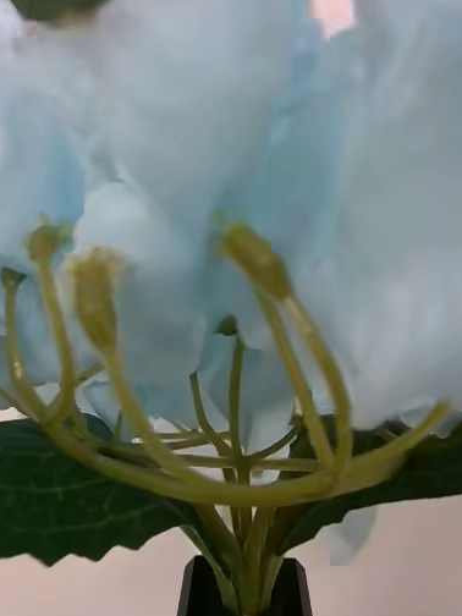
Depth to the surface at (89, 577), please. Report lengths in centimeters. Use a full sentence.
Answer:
In camera coordinates, the surface at (89, 577) has a depth of 23.6 cm.
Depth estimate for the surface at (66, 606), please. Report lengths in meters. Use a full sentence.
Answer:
From where the picture was taken, the surface at (66, 606) is about 0.232 m away.
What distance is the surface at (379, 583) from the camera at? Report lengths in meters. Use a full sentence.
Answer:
The depth of the surface at (379, 583) is 0.237 m.
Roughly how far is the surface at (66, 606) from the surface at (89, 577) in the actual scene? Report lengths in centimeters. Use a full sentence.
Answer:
In the real scene, the surface at (66, 606) and the surface at (89, 577) are separated by 1.7 cm, point to point.
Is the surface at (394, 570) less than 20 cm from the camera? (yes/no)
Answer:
no
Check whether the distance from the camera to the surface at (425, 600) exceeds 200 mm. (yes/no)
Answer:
yes
